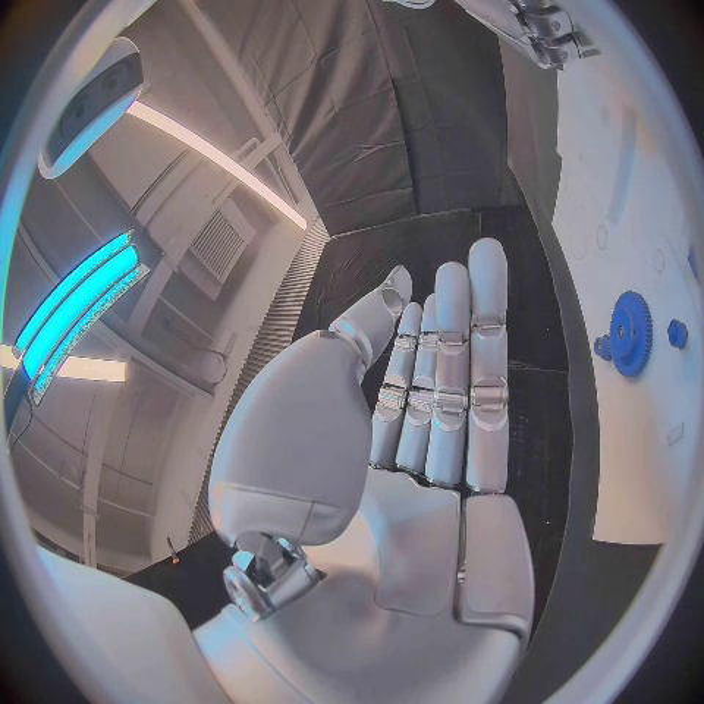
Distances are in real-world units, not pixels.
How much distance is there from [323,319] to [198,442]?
1231mm

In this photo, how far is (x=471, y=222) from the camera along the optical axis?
945 millimetres

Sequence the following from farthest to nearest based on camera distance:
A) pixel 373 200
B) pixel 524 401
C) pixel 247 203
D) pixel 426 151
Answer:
pixel 247 203, pixel 373 200, pixel 426 151, pixel 524 401

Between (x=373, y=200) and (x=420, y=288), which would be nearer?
(x=420, y=288)

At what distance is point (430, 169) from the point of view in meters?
0.93

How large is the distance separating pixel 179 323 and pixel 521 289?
7.692 feet

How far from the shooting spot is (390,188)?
3.546 feet

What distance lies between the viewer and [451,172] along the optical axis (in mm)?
899

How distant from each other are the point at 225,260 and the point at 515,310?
2.13 m

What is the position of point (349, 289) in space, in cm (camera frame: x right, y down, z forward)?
(-3.4, -28.9, 109.4)

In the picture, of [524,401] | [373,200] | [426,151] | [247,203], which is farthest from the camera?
[247,203]

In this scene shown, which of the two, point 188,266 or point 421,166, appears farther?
point 188,266

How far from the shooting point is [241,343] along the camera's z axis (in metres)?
1.37

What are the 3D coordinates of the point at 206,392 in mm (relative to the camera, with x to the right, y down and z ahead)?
(-1153, 239, 1260)

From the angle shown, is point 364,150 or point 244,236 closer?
point 364,150

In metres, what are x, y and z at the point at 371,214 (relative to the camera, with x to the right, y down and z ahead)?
(0.111, -0.772, 1.249)

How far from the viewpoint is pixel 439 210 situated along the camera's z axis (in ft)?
3.56

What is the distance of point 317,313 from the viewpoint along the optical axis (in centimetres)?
112.9

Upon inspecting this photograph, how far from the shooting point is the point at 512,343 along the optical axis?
2.102 ft

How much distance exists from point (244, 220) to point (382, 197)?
4.449 feet

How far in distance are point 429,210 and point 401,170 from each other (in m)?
0.28

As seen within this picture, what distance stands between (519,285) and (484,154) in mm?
631

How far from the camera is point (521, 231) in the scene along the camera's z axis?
78.5cm
